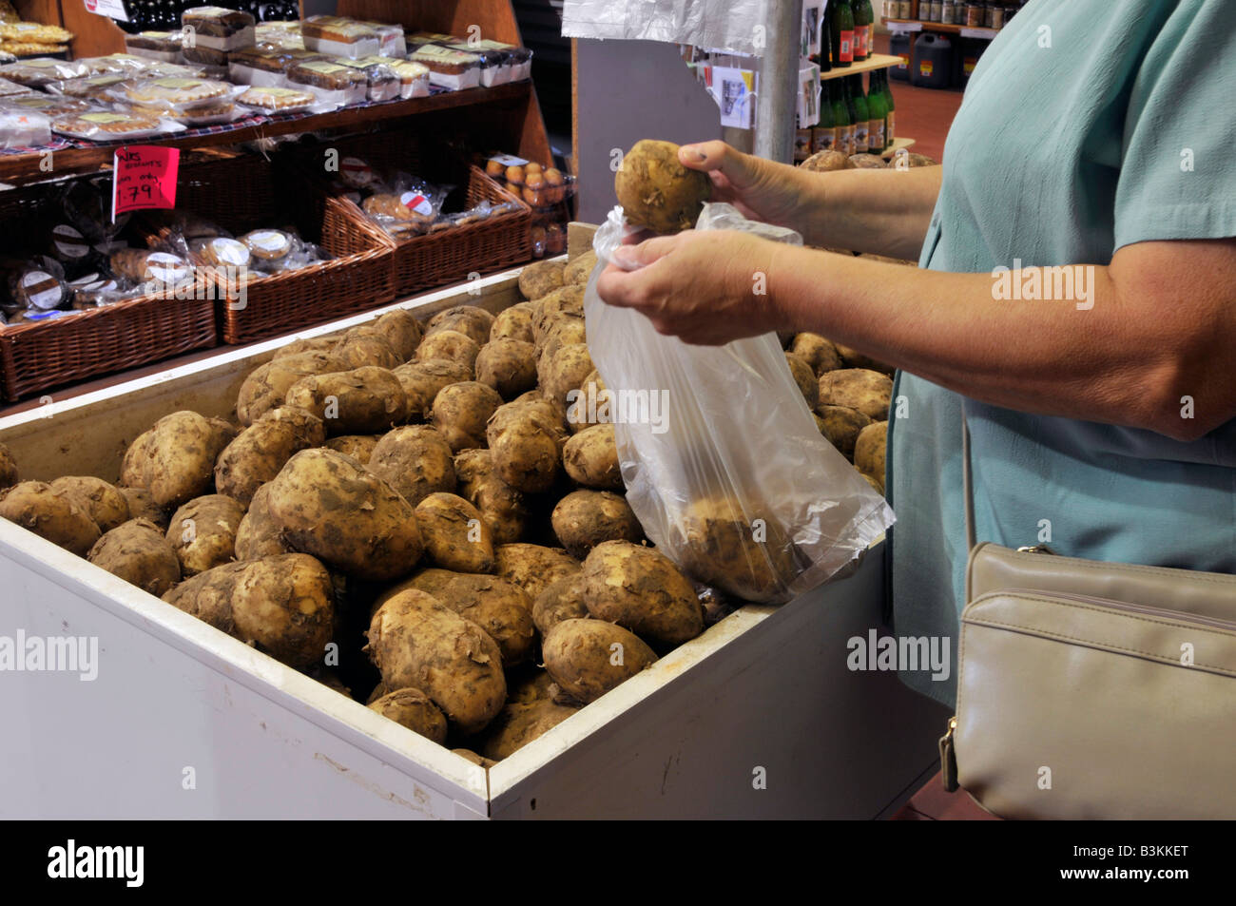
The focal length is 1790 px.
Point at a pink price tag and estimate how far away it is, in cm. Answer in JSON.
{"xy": [144, 178], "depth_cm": 304.5}
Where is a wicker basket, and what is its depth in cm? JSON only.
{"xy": [299, 284], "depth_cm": 322.9}
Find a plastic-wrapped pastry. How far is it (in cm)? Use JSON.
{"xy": [111, 126], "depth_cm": 299.9}
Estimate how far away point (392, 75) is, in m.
3.361
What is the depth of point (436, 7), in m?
3.737
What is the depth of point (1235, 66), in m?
1.598
